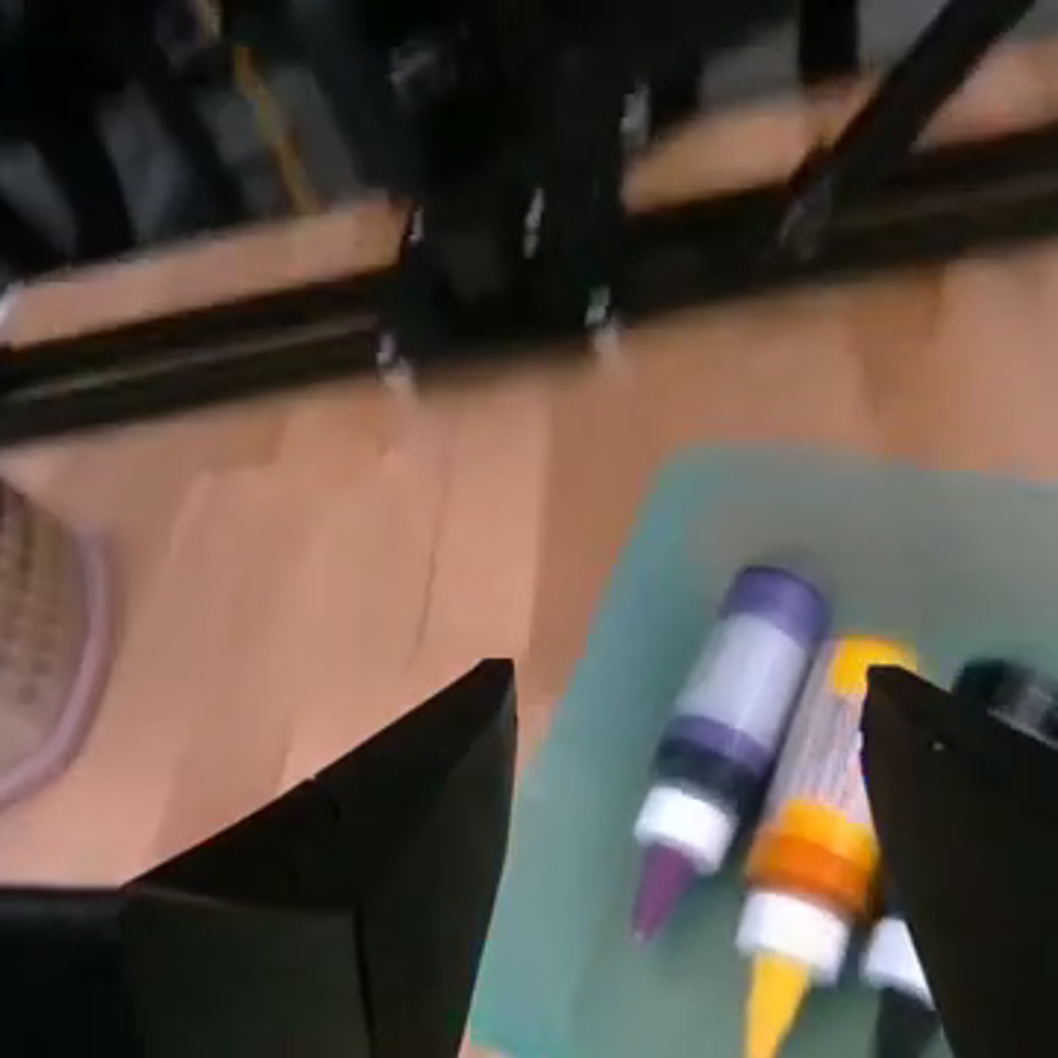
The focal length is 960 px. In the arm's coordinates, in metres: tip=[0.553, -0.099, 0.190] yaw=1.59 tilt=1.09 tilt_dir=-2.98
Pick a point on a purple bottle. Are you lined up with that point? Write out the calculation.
Purple bottle: pixel (730, 706)
Going straight down, the gripper lands: below the image
Gap right in the image ≈ -0.009 m
Gap up in the image ≈ 0.092 m
Image right, in the arm's axes = (cos(yaw), sin(yaw)) = (cos(1.59), sin(1.59)) = (-0.019, 1.000)
Image up, in the arm's axes = (-sin(yaw), cos(yaw)) = (-1.000, -0.019)
Move = gap right * image right + gap up * image up = -0.009 * (-0.019, 1.000) + 0.092 * (-1.000, -0.019) = (-0.092, -0.011) m
Target = tip + move = (0.553, -0.099) + (-0.092, -0.011) = (0.461, -0.110) m
Distance to move = sqrt((-0.092)^2 + (-0.011)^2) = 0.093 m
Lined up (within 0.02 m)? 0.093 >= 0.02, so no
